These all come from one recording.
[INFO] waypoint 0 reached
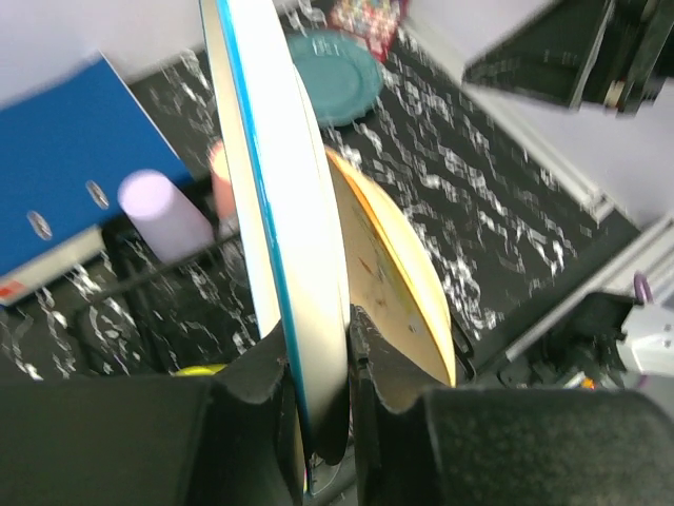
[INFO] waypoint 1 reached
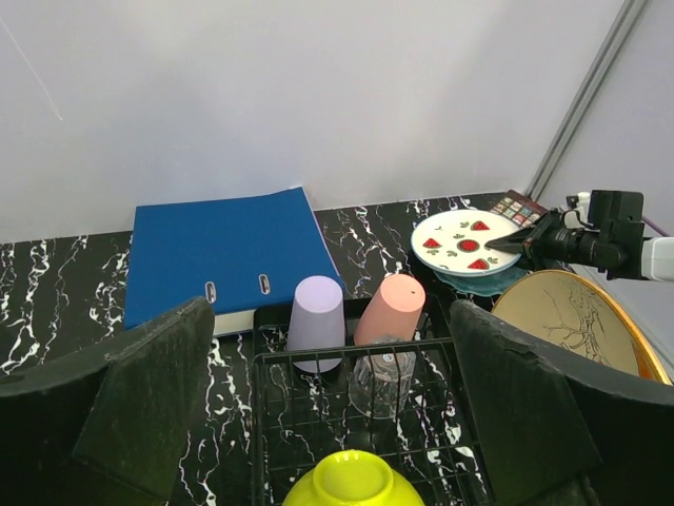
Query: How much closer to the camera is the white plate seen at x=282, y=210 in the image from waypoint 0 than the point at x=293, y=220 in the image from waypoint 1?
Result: 664 mm
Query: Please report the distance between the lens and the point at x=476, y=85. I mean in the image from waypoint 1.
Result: Approx. 766 mm
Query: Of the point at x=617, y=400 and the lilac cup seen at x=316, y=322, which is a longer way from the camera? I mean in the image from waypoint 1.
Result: The lilac cup seen at x=316, y=322
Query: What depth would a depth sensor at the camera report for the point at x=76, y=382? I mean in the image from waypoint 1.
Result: Approx. 71 mm
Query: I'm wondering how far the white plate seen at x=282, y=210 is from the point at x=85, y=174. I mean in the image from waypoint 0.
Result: Approx. 600 mm
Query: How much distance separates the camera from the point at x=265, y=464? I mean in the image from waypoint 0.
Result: Approx. 61 mm
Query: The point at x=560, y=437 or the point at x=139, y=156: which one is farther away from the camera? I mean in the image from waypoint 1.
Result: The point at x=139, y=156
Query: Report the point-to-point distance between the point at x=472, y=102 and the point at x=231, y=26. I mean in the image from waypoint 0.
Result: Approx. 749 mm
